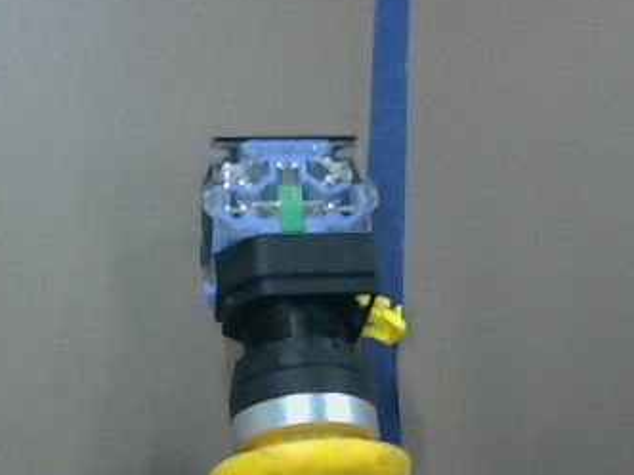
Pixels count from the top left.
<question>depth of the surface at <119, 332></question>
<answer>It's about 19.9 cm away.</answer>
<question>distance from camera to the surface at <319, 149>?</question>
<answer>Somewhere near 19.6 cm.</answer>
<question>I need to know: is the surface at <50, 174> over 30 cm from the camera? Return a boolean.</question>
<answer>False</answer>
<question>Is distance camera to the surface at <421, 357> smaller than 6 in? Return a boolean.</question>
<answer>False</answer>
